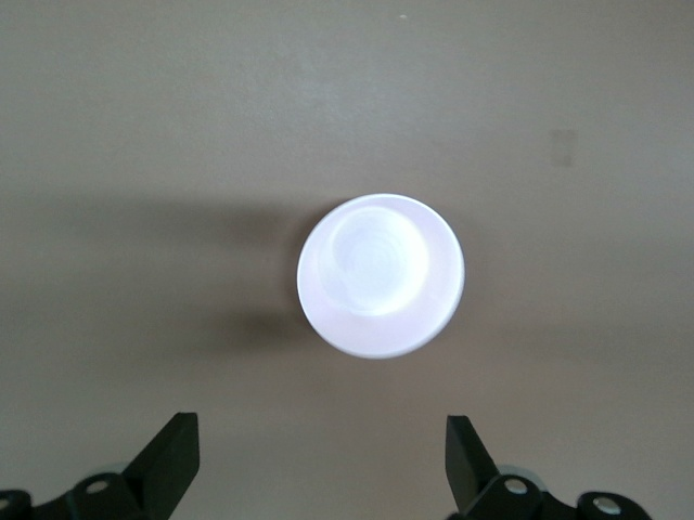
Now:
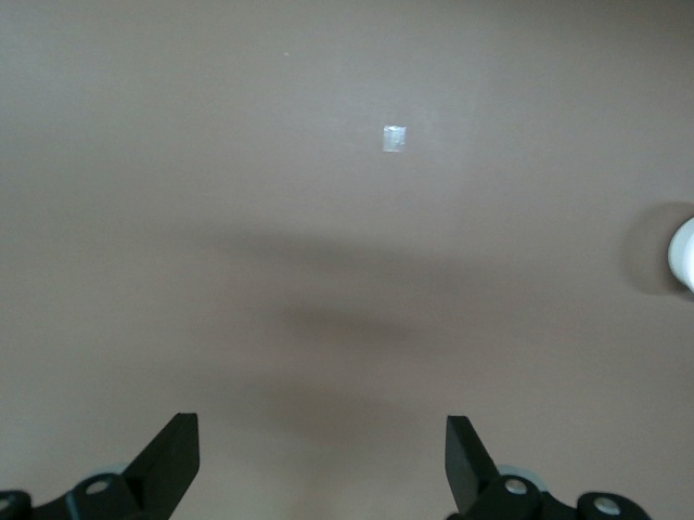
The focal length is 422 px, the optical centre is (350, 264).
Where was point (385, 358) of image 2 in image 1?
[544, 460]
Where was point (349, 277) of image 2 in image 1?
[500, 362]
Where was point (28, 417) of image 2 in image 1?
out of view
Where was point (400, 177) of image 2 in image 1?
[578, 212]
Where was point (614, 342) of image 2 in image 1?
out of view
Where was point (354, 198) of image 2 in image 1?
[511, 249]
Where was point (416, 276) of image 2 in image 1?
[591, 348]
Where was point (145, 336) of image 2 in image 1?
hidden
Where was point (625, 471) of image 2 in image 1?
out of view
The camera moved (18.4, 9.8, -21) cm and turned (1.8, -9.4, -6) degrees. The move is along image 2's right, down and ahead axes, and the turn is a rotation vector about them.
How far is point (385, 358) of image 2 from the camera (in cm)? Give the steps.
Same point in image 1: (544, 460)
Lens distortion: small
With the camera's turn undone = (544, 460) rotated by (-1.8, 9.4, 6) degrees = (614, 521)
Shift in x = 614 - 385 = 229 px
Pixels from centre = 614 - 350 = 264 px
Depth = (focal length * move right - pixels from centre * move ahead) / shift = (422 * 18.4 - 264 * (-21)) / 229 = (7764.8 - (-5544)) / 229 = 13308.8 / 229 = 58.1 cm
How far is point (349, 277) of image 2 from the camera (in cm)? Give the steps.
Same point in image 1: (500, 362)
Lens distortion: small
With the camera's turn undone = (500, 362) rotated by (-1.8, 9.4, 6) degrees = (572, 404)
Shift in x = 572 - 349 = 223 px
Pixels from centre = 572 - 350 = 222 px
Depth = (focal length * move right - pixels from centre * move ahead) / shift = (422 * 18.4 - 222 * (-21)) / 223 = (7764.8 - (-4662)) / 223 = 12426.8 / 223 = 55.7 cm
